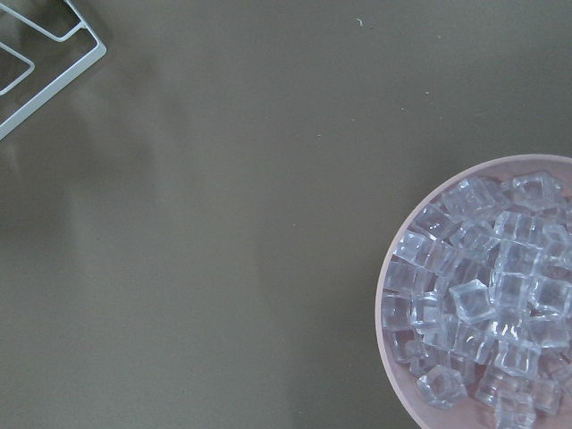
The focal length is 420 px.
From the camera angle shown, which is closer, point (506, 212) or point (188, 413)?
point (506, 212)

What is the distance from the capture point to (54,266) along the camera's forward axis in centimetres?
36.4

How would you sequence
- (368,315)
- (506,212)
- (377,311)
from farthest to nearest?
(368,315) > (506,212) > (377,311)

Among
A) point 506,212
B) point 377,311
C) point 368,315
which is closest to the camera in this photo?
point 377,311

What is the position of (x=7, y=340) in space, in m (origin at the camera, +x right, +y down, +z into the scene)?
(-0.245, 0.108, 0.363)

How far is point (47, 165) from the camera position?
1.206 feet

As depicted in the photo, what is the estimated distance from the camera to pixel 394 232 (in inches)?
13.95

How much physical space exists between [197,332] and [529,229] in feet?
0.888

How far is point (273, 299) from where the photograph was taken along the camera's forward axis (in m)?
0.356

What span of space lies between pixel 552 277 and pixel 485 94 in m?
0.162

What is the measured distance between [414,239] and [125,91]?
275mm

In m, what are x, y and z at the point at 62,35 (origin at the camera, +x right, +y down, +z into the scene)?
(-0.199, -0.161, 0.367)

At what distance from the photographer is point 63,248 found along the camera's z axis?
36.4cm

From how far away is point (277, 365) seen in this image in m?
0.354

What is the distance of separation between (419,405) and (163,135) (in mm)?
292

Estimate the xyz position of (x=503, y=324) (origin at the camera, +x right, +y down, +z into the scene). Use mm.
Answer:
(151, 75, 289)

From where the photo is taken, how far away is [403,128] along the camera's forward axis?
14.05 inches

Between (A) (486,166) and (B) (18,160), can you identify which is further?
(B) (18,160)

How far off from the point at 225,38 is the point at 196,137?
0.091 meters

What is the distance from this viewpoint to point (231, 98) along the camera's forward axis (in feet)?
1.192

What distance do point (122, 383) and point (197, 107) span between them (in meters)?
0.248

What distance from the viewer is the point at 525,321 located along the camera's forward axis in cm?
28.7

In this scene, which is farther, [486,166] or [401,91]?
[401,91]
